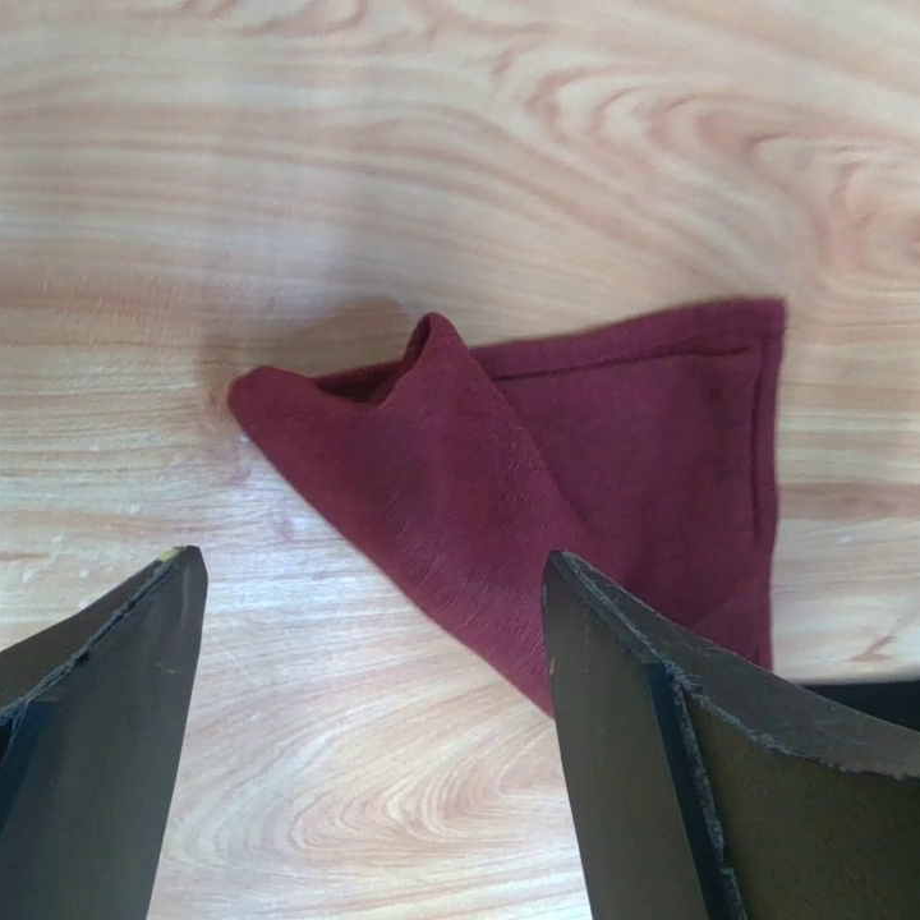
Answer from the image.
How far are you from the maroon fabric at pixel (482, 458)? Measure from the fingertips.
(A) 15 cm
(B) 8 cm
B
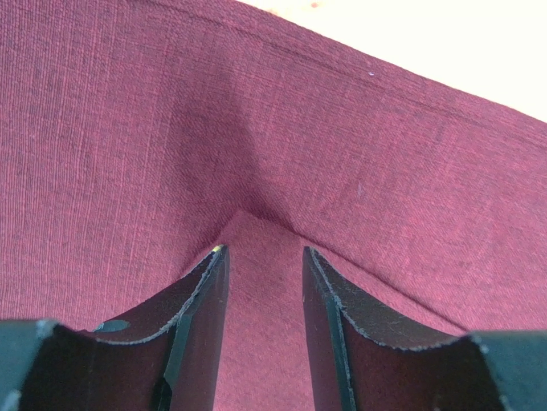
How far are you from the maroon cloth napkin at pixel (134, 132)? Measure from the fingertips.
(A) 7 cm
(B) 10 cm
A
